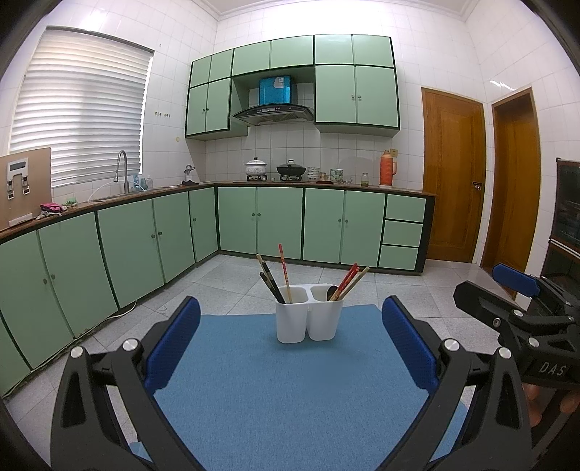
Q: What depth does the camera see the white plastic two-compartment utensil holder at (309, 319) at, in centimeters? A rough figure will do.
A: 48 cm
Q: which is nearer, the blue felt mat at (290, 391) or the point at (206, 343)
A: the blue felt mat at (290, 391)
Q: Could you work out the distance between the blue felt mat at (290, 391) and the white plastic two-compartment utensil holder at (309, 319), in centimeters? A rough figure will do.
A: 17 cm
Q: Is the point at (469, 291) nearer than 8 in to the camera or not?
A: yes
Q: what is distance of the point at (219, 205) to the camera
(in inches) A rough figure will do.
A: 89 in
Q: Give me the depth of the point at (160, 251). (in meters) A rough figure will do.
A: 1.52 m
